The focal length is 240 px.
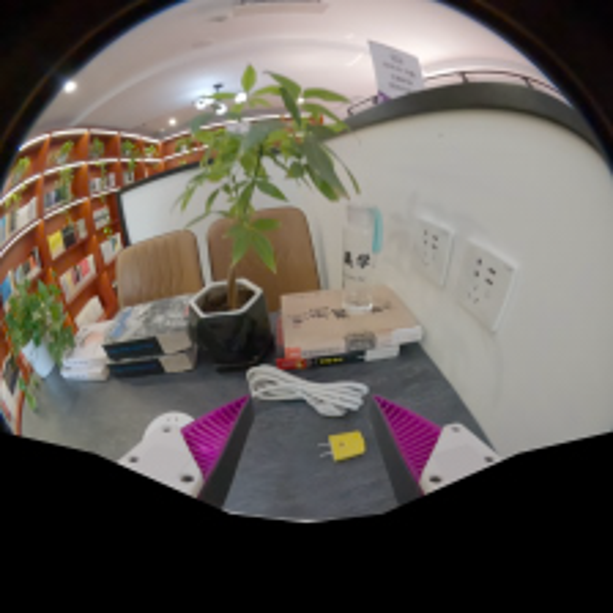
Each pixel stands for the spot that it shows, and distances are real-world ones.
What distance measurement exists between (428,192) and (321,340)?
29.1 centimetres

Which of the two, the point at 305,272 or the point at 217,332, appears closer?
the point at 217,332

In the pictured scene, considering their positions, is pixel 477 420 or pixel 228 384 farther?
pixel 228 384

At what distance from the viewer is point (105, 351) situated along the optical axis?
0.328m

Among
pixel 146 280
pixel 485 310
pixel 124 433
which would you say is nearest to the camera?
pixel 485 310

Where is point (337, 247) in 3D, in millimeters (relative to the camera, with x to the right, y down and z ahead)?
(113, -213, 856)

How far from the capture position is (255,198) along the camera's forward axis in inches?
49.59

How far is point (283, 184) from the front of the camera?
1.251 m

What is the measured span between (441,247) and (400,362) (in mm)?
200

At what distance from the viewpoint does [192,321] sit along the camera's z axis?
1.178 feet

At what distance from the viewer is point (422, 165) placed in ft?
0.973

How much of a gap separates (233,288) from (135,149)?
3.949 m

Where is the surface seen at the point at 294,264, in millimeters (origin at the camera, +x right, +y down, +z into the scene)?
(-51, -166, 945)

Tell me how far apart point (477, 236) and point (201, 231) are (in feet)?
4.556

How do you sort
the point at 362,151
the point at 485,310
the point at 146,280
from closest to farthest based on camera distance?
the point at 485,310 → the point at 362,151 → the point at 146,280

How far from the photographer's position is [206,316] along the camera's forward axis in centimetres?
33.1

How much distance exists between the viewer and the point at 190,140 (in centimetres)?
330.9

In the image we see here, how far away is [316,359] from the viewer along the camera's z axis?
0.374 m

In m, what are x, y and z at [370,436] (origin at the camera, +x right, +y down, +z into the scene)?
(0.083, 0.171, 0.272)

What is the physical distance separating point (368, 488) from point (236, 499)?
156 mm

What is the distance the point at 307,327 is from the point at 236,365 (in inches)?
5.37

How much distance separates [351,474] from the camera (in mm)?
229

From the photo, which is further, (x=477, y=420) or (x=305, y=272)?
(x=305, y=272)
